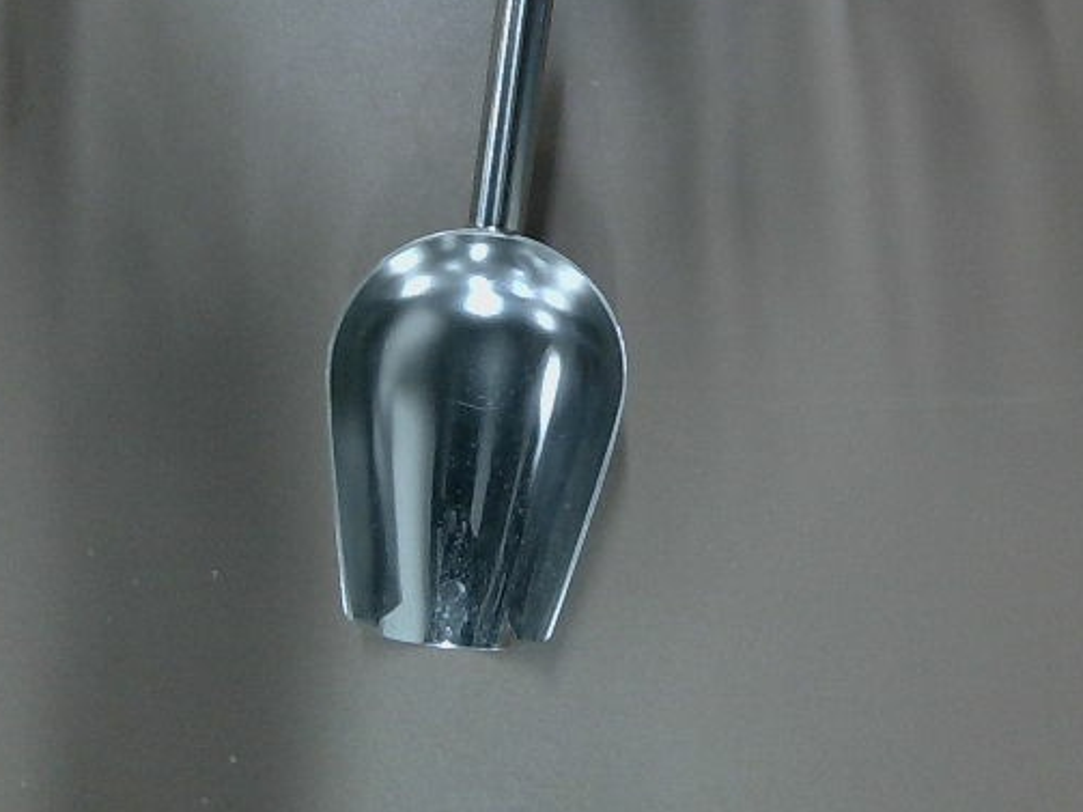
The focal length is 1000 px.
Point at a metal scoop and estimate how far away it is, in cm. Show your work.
Pixel: (476, 347)
Opposite edges: (356, 296), (601, 296)
Span in pixels = 601 − 356 = 245 px
True span ≈ 7.9 cm
Distance = focal length × true span / span in pixels = 1000 × 7.9 / 245 = 32.2 cm
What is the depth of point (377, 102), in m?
0.37
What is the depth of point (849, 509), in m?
0.37
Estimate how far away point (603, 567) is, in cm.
36.0
